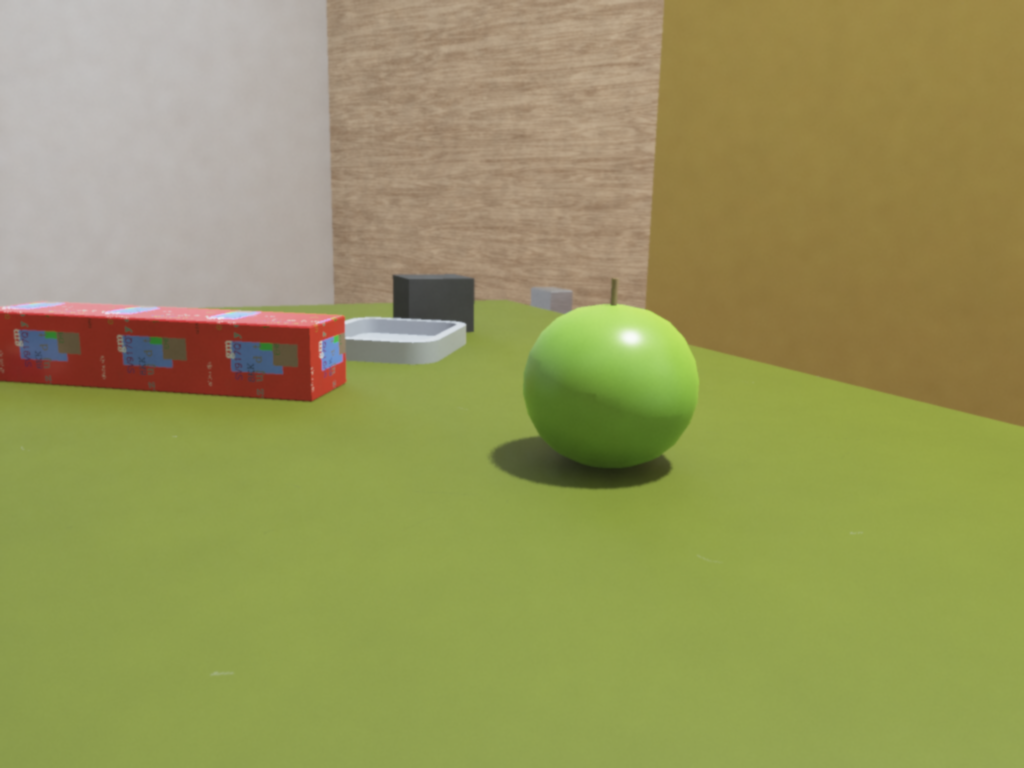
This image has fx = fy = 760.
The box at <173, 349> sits 37.9 centimeters from the camera.
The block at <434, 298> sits 59.3 centimeters from the camera.
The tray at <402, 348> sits 47.2 centimeters from the camera.
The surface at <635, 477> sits 27.5 centimeters from the camera.
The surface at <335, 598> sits 18.3 centimeters from the camera.
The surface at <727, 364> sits 49.9 centimeters from the camera.
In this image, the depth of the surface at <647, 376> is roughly 25.5 centimeters.
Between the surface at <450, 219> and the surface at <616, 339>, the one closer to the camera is the surface at <616, 339>.
